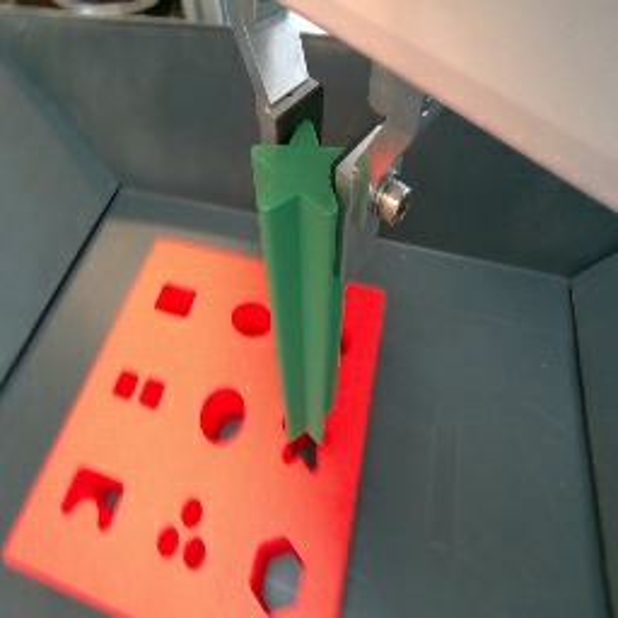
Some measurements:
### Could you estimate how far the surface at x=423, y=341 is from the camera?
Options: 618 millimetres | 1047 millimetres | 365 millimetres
365 millimetres

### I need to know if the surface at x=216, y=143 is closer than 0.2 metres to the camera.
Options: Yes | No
No

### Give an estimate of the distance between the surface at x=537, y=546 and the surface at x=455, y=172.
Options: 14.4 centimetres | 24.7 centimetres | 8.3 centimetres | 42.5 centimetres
24.7 centimetres

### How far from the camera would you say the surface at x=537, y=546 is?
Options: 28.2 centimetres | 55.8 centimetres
28.2 centimetres

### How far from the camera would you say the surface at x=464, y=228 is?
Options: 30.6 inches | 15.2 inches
15.2 inches

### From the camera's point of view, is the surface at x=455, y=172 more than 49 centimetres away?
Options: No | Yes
No

